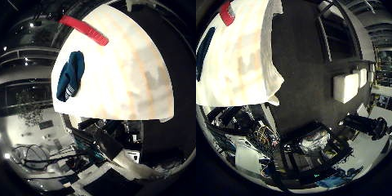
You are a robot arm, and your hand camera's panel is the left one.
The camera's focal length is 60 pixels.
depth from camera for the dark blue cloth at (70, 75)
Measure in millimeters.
326
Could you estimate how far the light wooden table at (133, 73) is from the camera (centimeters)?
17.9
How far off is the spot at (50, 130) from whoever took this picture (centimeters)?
242.9
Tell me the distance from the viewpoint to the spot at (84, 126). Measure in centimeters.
46.6
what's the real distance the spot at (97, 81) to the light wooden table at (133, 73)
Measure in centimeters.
16.2
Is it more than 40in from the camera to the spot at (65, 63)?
No.
